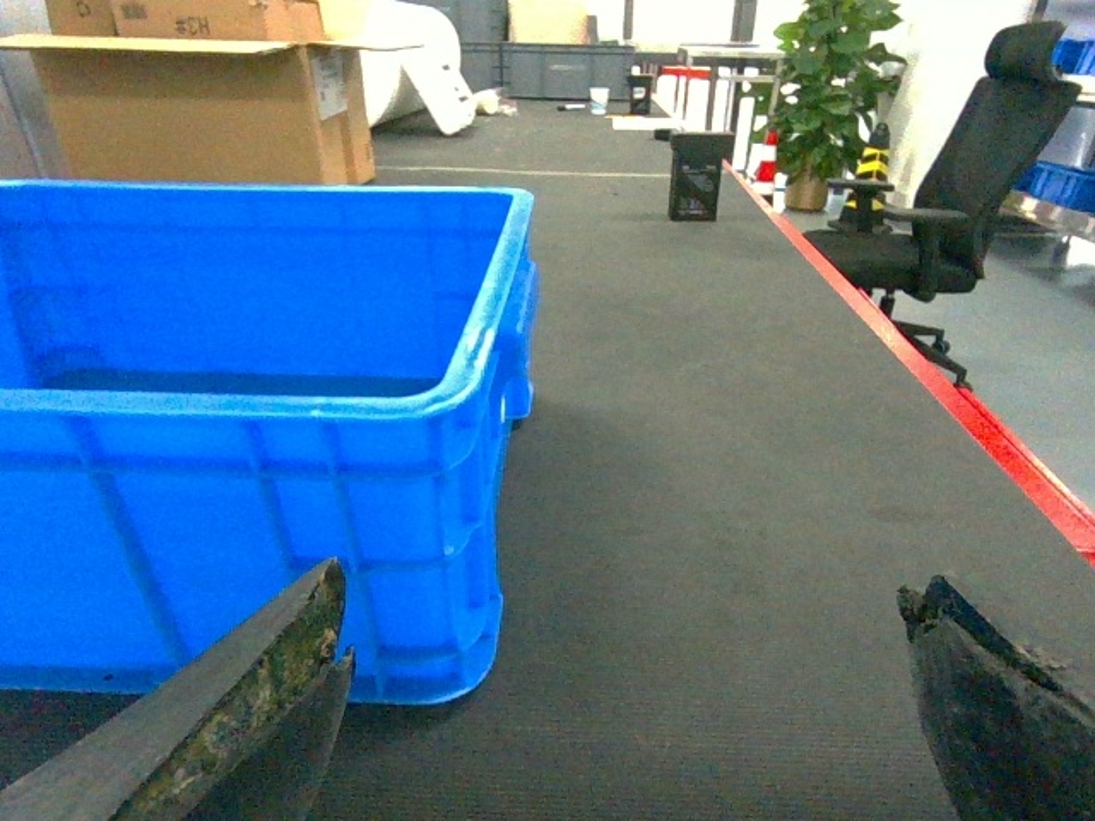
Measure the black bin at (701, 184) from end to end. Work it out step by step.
Physical span ≈ 13.3 cm
Edge pixels: (701, 132), (701, 219)
Span in the image = 219 − 132 = 87 px
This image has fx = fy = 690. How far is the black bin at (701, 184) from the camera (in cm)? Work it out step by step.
Depth = focal length × physical span ÷ span in the image = 690 × 13.3 ÷ 87 = 105.5 cm
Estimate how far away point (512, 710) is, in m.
0.329
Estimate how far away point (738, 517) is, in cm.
45.4
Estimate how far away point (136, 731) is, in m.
0.069
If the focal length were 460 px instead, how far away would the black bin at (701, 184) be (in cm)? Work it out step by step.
Depth = focal length × physical span ÷ span in the image = 460 × 13.3 ÷ 87 = 70.3 cm
